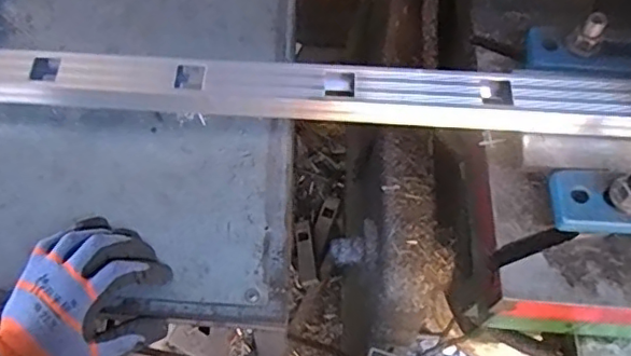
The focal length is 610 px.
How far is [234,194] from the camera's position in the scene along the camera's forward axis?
53.9 cm

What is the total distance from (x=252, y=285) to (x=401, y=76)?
0.725 feet

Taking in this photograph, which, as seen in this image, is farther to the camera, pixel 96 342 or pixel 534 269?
pixel 534 269

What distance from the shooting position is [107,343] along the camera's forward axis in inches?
18.57

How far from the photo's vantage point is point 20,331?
0.452 m

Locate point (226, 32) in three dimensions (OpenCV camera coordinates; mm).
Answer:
(-91, -149, 610)

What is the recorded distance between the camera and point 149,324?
495 mm

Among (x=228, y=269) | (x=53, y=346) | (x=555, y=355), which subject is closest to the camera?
(x=53, y=346)

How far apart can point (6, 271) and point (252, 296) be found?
0.215 metres

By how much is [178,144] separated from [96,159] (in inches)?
3.02

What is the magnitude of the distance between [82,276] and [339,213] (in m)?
0.957

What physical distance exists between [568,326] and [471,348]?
64.6 centimetres

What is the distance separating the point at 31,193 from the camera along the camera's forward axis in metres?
0.530

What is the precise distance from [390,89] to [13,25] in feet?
1.309

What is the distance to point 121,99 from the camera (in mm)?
541

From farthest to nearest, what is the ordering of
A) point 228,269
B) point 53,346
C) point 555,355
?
point 555,355 → point 228,269 → point 53,346

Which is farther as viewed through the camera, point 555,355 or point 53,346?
point 555,355

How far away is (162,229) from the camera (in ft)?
1.729

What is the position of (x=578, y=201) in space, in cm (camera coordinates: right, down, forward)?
(21.9, 1.8, 53.6)

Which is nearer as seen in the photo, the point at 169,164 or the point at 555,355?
the point at 169,164

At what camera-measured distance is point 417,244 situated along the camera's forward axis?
822 mm

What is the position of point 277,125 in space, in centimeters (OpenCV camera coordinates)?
(-3.7, -5.0, 57.0)

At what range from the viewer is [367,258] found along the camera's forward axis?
877 millimetres
